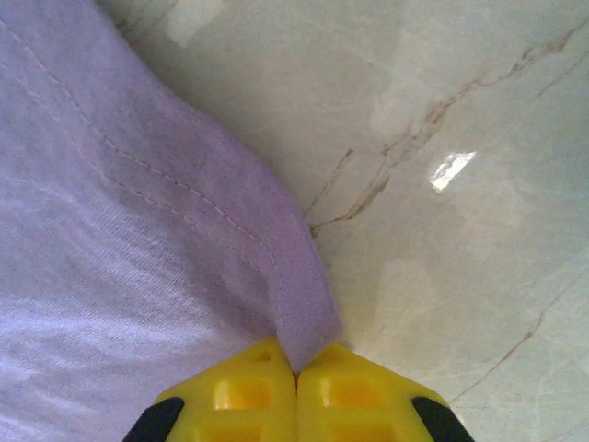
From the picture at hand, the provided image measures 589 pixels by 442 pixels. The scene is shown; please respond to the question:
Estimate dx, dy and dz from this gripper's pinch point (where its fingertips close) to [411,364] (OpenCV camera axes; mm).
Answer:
(31, 2, 2)

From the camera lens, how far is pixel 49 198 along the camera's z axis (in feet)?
0.253

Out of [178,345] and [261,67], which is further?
[178,345]

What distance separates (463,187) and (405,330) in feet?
0.126

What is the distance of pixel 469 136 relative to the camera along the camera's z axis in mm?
68

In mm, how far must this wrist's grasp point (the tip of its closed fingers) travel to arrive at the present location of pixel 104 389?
58

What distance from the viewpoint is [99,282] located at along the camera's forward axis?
0.277ft

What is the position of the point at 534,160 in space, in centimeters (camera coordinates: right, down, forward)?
(4.7, -1.2, 6.9)

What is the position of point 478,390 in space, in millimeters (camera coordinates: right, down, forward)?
(52, 46, 98)

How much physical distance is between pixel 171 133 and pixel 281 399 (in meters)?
0.052

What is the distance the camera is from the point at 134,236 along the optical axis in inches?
3.05

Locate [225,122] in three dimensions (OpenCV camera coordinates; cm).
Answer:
(-1.2, -1.9, 6.9)

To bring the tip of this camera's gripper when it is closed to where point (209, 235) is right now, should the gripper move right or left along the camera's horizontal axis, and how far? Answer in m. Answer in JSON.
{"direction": "left", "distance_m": 0.019}

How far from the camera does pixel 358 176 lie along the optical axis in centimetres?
7.2

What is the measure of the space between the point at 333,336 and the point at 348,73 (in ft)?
0.187

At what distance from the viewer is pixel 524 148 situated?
6.8 cm

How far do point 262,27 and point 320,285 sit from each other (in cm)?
5.2

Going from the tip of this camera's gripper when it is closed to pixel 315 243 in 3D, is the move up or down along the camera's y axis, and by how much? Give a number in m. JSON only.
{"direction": "up", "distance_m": 0.030}

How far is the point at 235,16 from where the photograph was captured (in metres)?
0.061

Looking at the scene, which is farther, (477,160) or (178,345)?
(178,345)

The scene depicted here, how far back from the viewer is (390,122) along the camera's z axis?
0.067 metres

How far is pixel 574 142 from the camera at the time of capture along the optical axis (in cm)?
6.7

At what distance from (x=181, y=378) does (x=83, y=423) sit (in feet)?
0.146
